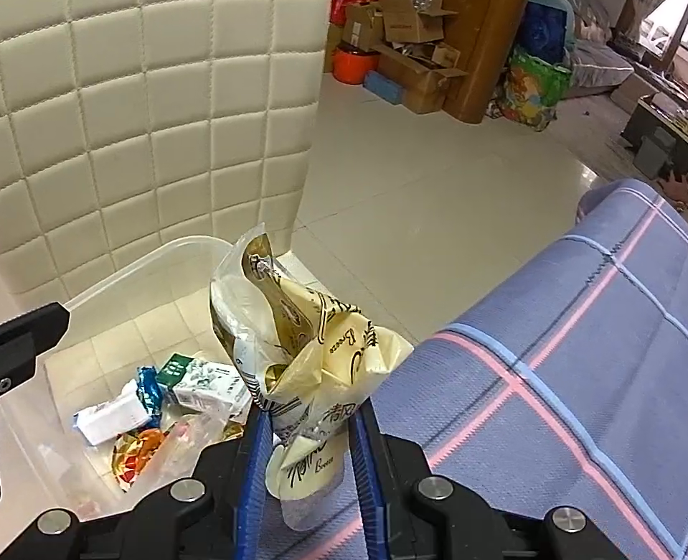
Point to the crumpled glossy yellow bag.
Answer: 310,360
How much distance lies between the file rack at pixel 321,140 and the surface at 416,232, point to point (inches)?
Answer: not in this picture
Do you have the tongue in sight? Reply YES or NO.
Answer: NO
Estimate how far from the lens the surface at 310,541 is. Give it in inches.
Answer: 6
